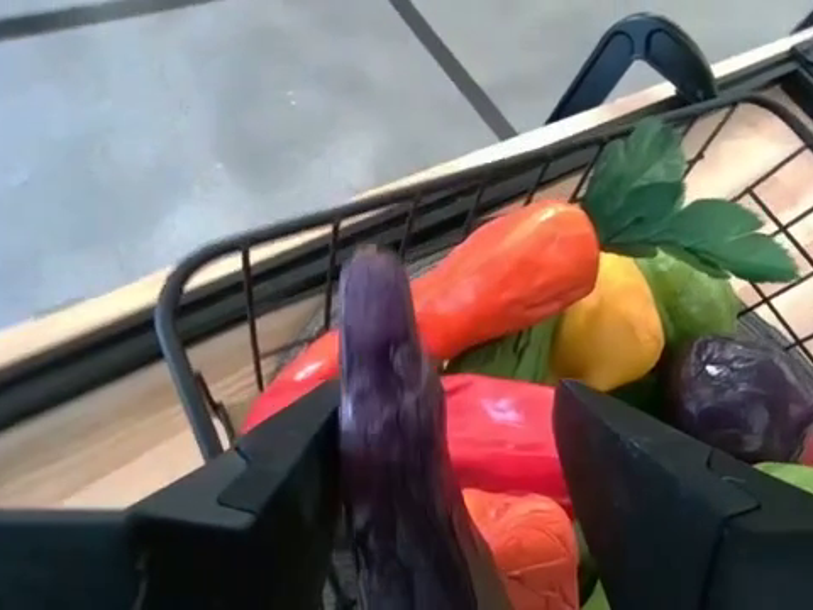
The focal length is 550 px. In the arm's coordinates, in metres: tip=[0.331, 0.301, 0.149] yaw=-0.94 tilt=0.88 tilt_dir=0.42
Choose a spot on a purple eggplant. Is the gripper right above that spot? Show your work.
Purple eggplant: at (383, 399)
Spot straight below the gripper: (356, 516)
Offset right in the image ≈ -0.019 m (measured in the arm's xy plane; from this camera angle, the point appears right of the landing spot)
Offset up in the image ≈ -0.008 m (measured in the arm's xy plane; from this camera angle, the point appears above the landing spot)
Image right, in the arm's axes = (cos(yaw), sin(yaw)) = (cos(-0.94), sin(-0.94)) = (0.590, -0.808)
Image up, in the arm's axes = (-sin(yaw), cos(yaw)) = (0.808, 0.590)
Move = offset right * image right + offset up * image up = -0.019 * (0.590, -0.808) + (-0.008) * (0.808, 0.590) = (-0.018, 0.011) m
Goal = tip + move = (0.331, 0.301) + (-0.018, 0.011) = (0.313, 0.312) m
Length of the move = sqrt((-0.018)^2 + 0.011^2) = 0.021 m
Lined up (within 0.02 m)? 0.021 >= 0.02, so no
